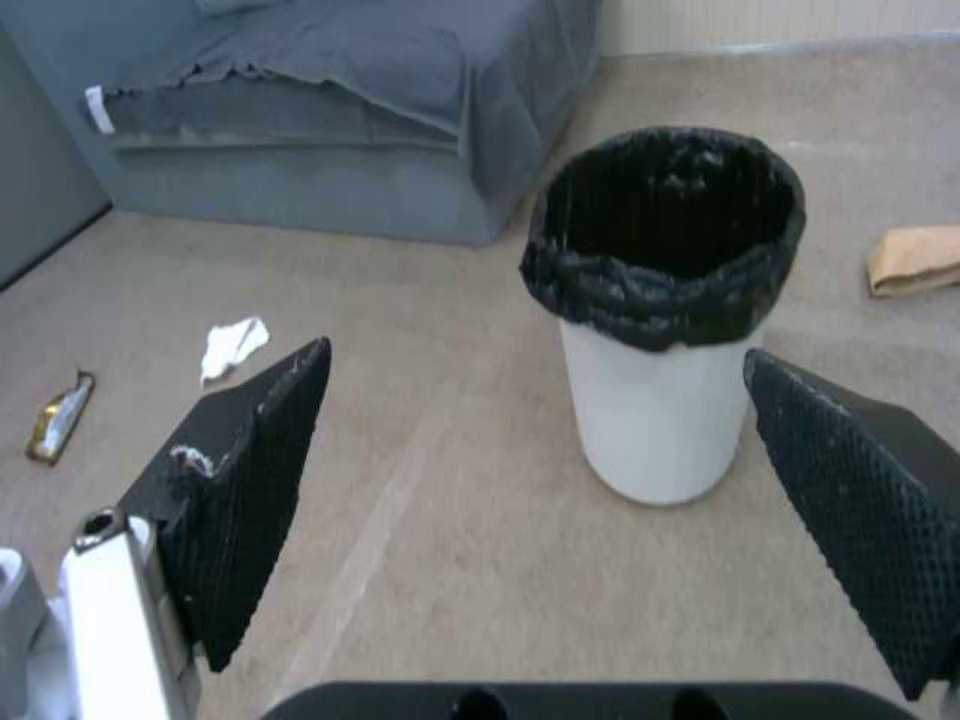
farther from lens, the white tissue at pixel 233,346 or the white trash bin at pixel 655,425 ... the white tissue
estimated width of the small foil wrapper at pixel 59,418 ... 0.07 meters
est. distance the small foil wrapper at pixel 59,418 to the white trash bin at pixel 655,425 ... 1.09 meters
